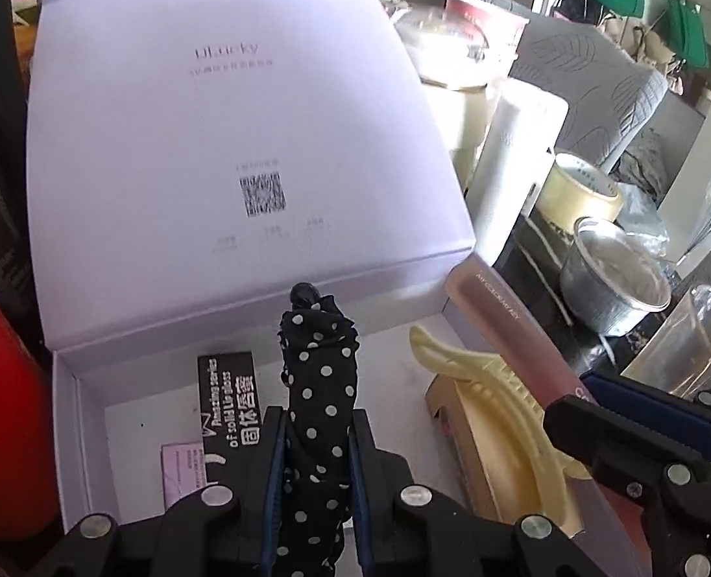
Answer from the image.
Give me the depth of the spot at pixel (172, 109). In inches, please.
6 inches
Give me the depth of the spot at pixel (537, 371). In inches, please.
5 inches
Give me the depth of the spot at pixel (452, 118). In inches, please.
10 inches
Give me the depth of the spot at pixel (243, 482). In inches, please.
3 inches
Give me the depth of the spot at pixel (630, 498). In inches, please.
3 inches
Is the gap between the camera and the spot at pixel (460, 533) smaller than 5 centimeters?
No
